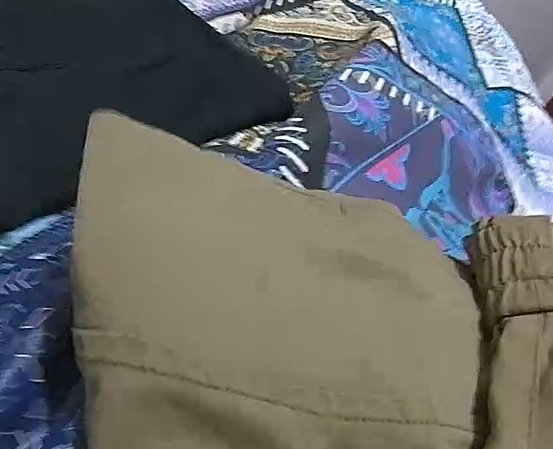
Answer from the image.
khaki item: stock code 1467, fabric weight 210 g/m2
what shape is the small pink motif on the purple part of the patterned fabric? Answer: Heart-shaped
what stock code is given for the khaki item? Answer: The khaki item's stock code is 1467.
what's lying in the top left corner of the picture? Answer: It's a piece of black cloth, likely a folded garment.
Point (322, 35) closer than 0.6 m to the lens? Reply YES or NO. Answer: YES
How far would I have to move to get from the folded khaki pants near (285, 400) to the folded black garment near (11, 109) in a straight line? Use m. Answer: 0.236 m
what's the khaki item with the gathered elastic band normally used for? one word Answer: Wearing
